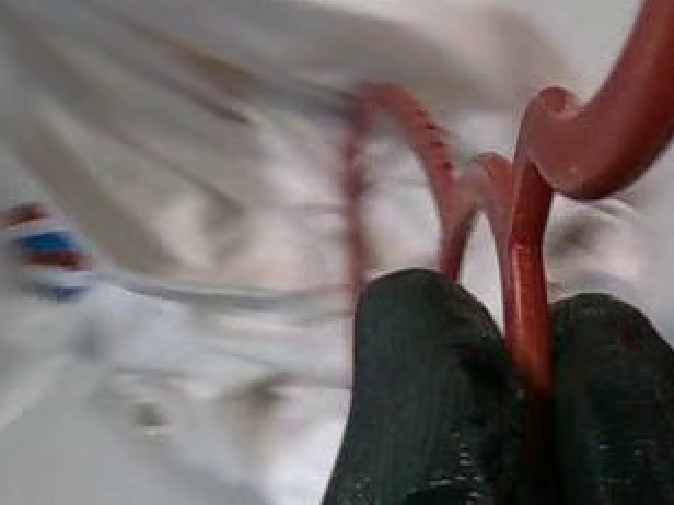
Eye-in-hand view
- What distance separates the point at (233, 68) from the camera in m? Roughly is fine.
- 0.26 meters.
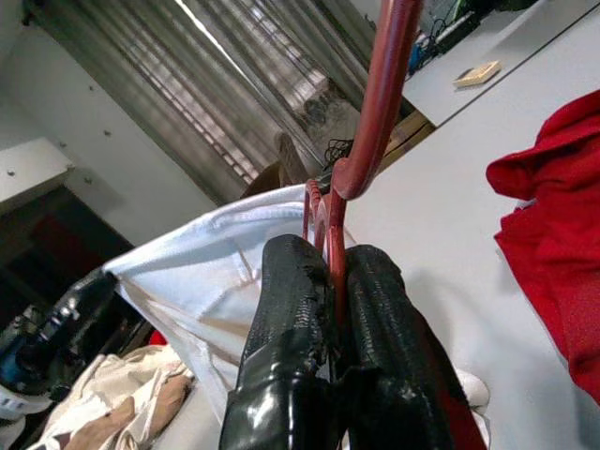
- What distance separates the point at (138, 409) from the camera in m? Roughly is fine.
- 0.70 meters.
